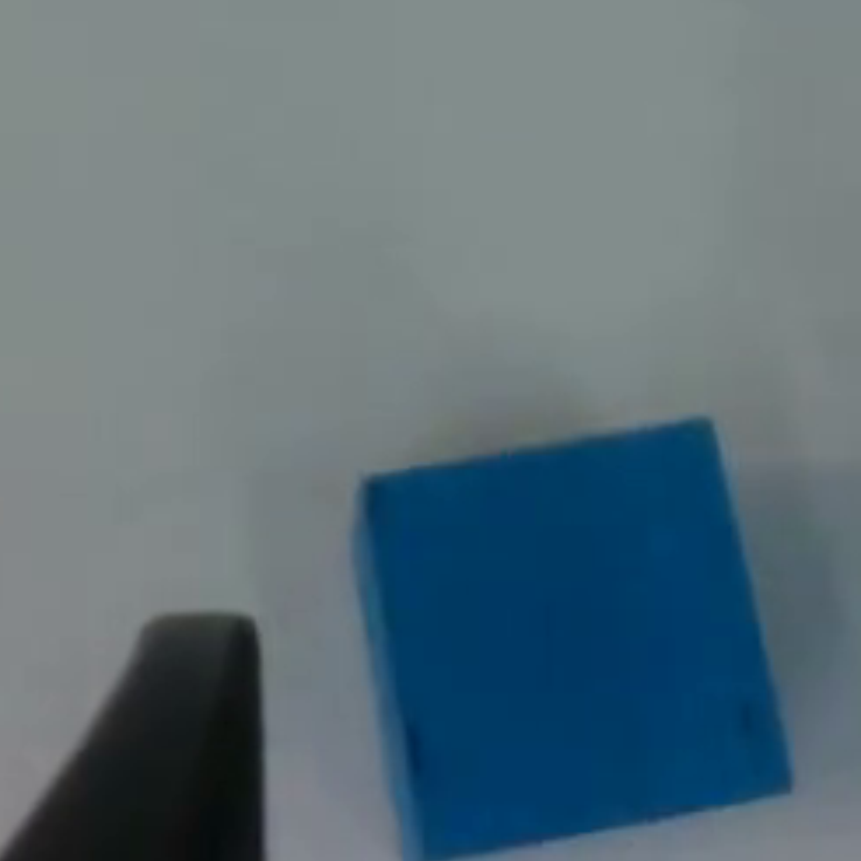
estimated width of the blue cube (millimeters): 50
